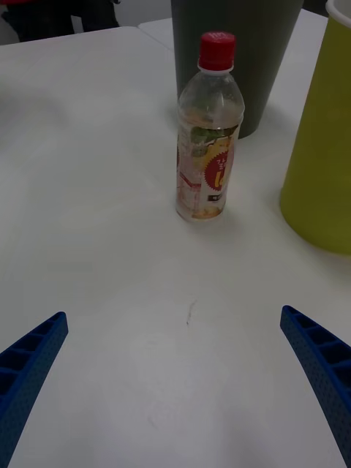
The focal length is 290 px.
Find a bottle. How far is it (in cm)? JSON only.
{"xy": [208, 131], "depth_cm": 28.1}
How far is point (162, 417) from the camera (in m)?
0.241
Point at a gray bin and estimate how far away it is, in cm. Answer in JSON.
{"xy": [256, 62], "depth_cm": 40.5}
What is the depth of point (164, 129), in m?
0.535
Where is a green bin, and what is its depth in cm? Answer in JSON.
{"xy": [321, 146], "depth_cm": 29.2}
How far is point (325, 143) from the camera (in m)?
0.286
